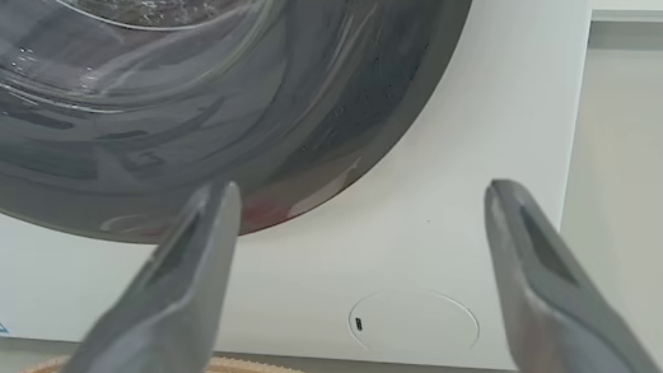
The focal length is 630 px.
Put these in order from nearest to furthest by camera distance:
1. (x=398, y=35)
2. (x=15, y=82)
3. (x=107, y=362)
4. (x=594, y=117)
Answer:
(x=107, y=362) → (x=398, y=35) → (x=15, y=82) → (x=594, y=117)

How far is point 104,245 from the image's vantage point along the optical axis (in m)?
0.524

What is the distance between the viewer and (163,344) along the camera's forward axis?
0.266ft

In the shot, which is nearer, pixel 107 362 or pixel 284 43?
pixel 107 362

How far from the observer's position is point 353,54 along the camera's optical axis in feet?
1.129

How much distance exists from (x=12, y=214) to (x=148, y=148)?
0.130 meters

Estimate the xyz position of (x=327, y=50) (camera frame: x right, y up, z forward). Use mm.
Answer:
(-2, 76, 350)

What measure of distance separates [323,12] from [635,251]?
49.2cm

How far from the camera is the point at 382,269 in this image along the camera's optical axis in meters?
0.485

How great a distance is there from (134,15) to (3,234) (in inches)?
9.52

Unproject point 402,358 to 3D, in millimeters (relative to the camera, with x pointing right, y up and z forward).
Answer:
(64, -153, 555)

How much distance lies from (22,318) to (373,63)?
463mm

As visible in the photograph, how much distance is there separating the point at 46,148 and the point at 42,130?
0.039ft

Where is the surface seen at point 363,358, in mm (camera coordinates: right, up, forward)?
(29, -154, 564)

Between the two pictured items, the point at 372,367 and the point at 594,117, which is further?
the point at 594,117

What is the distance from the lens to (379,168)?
420 millimetres

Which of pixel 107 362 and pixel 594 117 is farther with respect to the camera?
pixel 594 117

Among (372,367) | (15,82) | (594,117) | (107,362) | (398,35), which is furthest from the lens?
(594,117)

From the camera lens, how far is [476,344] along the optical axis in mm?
526

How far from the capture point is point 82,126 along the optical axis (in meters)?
0.424

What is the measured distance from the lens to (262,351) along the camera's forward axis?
0.582 meters

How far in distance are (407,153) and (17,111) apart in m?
0.262

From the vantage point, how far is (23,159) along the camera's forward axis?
442mm
